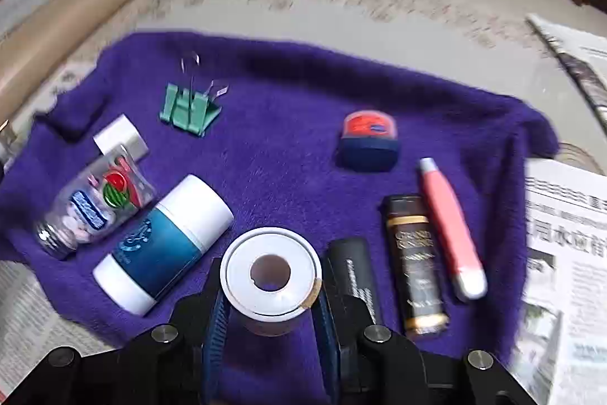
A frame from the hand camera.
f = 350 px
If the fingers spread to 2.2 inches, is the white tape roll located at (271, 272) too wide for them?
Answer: No.
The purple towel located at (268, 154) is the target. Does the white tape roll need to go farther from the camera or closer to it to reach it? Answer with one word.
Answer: farther
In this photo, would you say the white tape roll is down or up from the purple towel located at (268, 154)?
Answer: down
